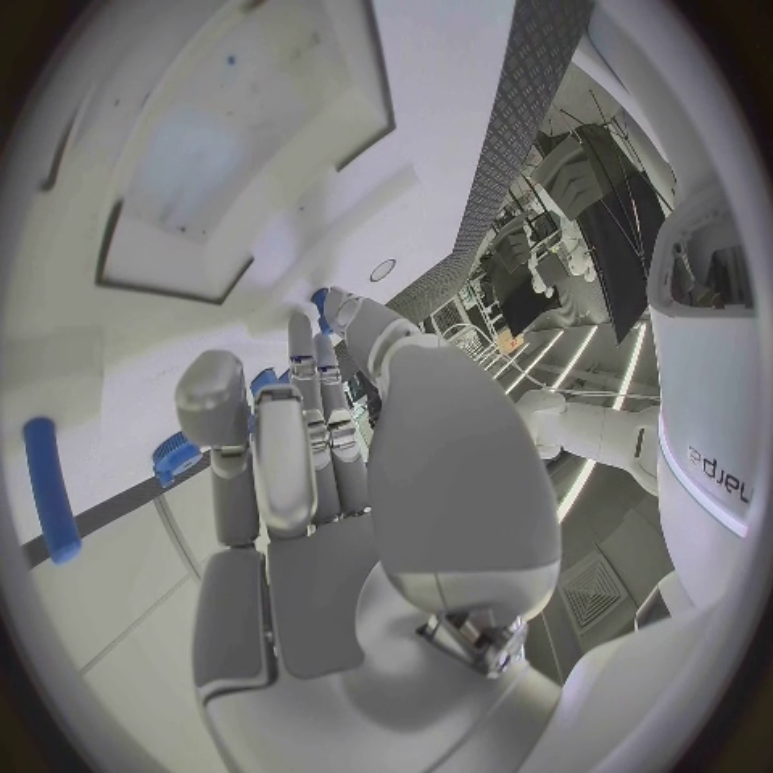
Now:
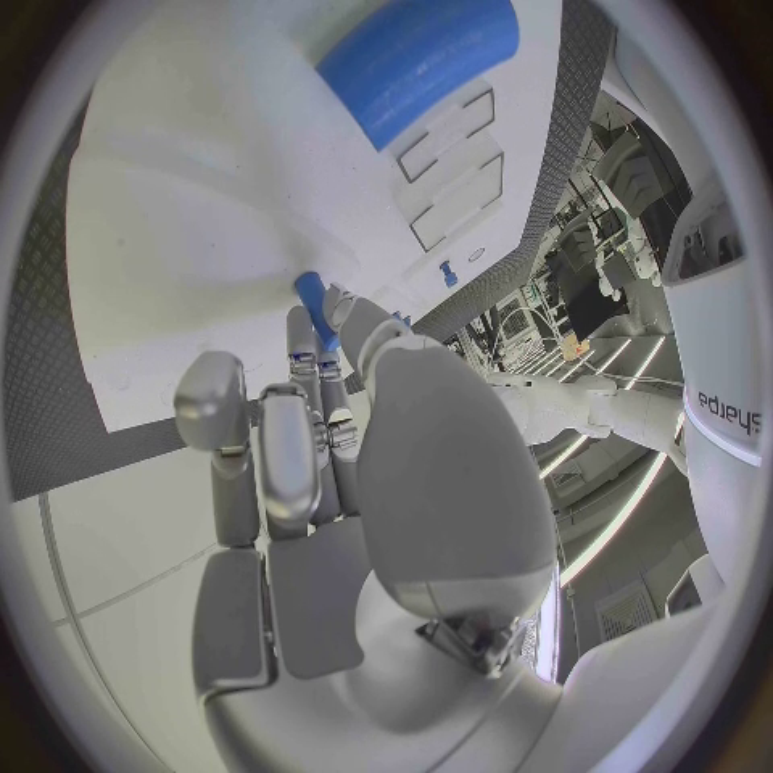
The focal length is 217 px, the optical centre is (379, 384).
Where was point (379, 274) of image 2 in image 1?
[188, 344]
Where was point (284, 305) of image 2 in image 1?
[58, 436]
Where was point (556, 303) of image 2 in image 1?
[491, 302]
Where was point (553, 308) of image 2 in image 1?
[488, 307]
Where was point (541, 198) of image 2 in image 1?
[491, 182]
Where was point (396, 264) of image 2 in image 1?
[215, 321]
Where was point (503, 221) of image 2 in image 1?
[428, 213]
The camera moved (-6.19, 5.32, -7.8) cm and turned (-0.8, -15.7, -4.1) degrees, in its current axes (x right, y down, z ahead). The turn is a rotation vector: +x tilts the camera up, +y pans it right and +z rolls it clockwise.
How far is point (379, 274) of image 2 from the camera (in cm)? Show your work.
Same point in image 1: (188, 344)
Lens distortion: too large to triangulate
Depth by eye ≈ 17.5 cm
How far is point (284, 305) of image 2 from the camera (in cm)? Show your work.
Same point in image 1: (58, 436)
Lens distortion: too large to triangulate
Depth by eye ≈ 14.2 cm
